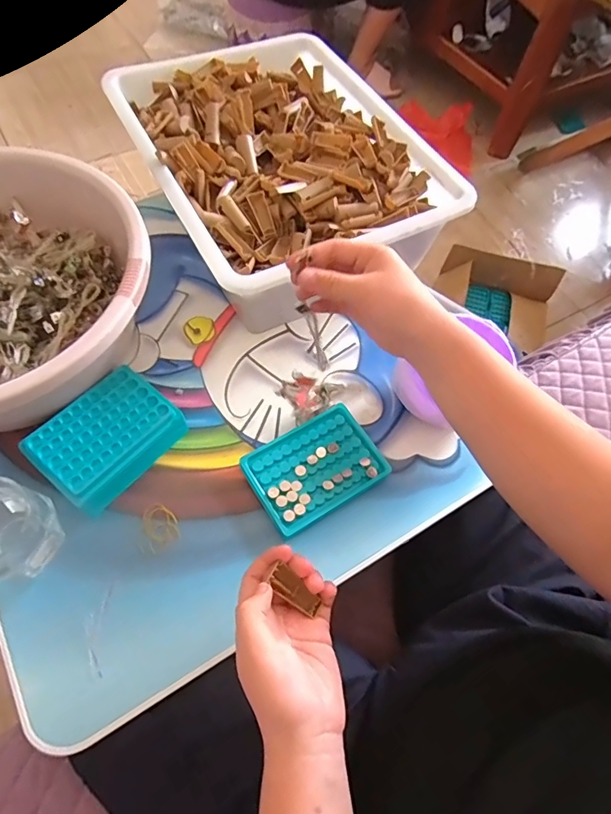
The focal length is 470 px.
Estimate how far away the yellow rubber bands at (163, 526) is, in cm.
46.5
